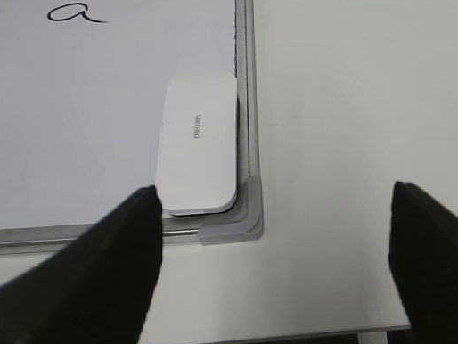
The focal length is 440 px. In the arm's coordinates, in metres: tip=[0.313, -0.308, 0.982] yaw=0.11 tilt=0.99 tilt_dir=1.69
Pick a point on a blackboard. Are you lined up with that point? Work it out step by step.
Blackboard: at (247, 60)
Going straight down, the gripper lands at: (278, 326)
Gap right in the picture ≈ -0.026 m
Gap up in the picture ≈ 0.242 m
Picture right, in the arm's axes = (cos(yaw), sin(yaw)) = (cos(0.11), sin(0.11)) = (0.994, 0.110)
Picture up, in the arm's axes = (-sin(yaw), cos(yaw)) = (-0.110, 0.994)
Move = gap right × picture right + gap up × picture up = -0.026 × (0.994, 0.110) + 0.242 × (-0.110, 0.994) = (-0.052, 0.238) m
Goal = tip + move = (0.313, -0.308) + (-0.052, 0.238) = (0.261, -0.070) m
Length of the move = √((-0.052)² + 0.238²) = 0.244 m
Lined up (within 0.02 m)? 0.244 ≥ 0.02, so no
